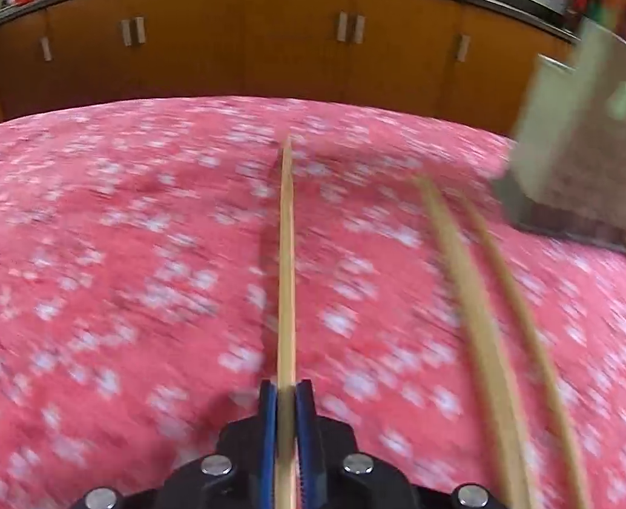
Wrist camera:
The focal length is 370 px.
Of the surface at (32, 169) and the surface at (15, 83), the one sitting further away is the surface at (15, 83).
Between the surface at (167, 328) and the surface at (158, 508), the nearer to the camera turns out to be the surface at (158, 508).
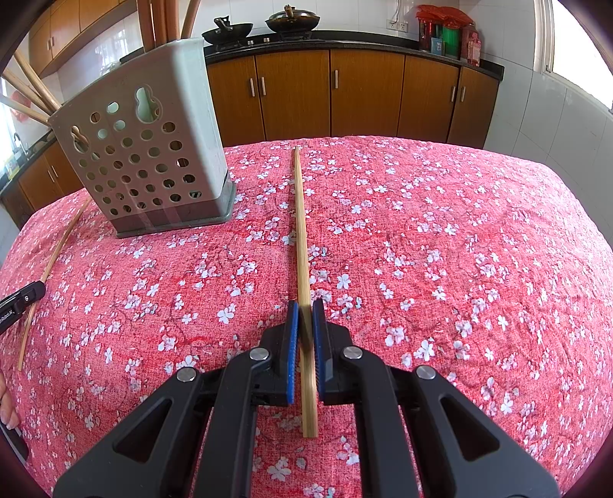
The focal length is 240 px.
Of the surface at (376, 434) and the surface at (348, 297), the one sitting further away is the surface at (348, 297).
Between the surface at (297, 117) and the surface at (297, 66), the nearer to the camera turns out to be the surface at (297, 66).
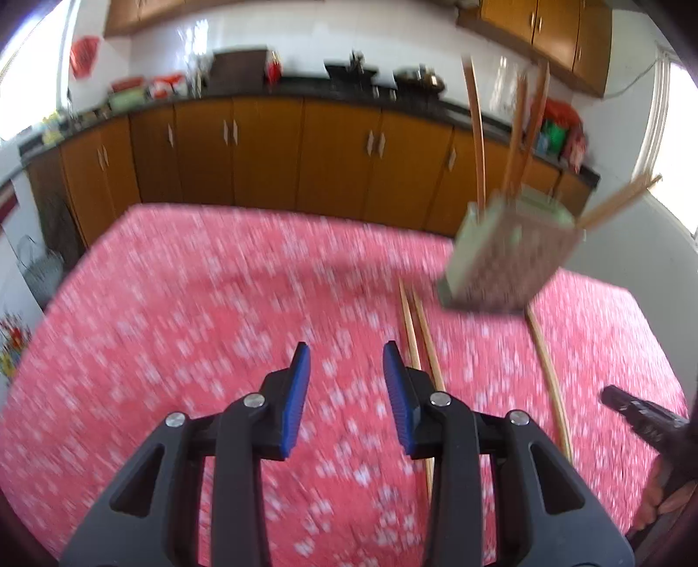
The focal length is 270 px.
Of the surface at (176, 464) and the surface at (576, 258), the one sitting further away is the surface at (576, 258).
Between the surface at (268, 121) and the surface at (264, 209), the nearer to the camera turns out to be the surface at (268, 121).
